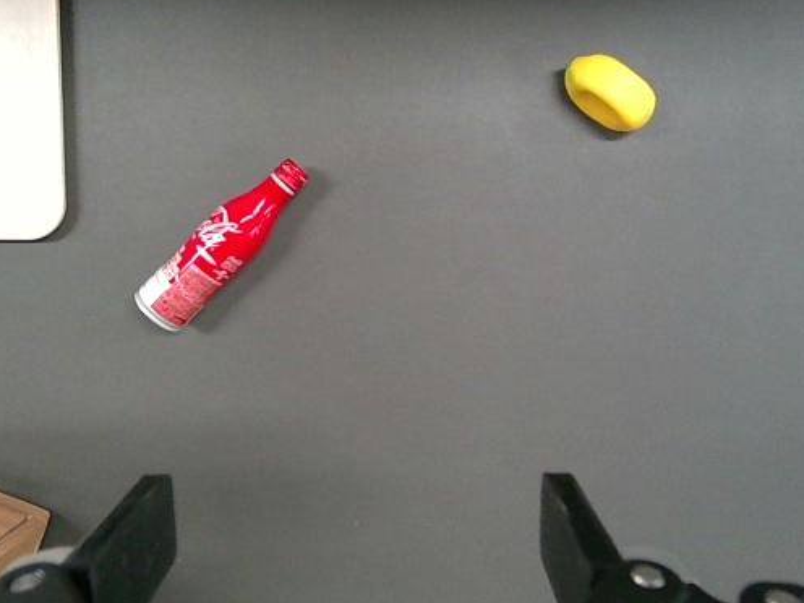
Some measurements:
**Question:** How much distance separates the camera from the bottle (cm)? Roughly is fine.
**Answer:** Approximately 54 cm.

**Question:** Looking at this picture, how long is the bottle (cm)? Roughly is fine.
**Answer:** Approximately 19 cm.

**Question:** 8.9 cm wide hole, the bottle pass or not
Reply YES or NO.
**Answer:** YES.

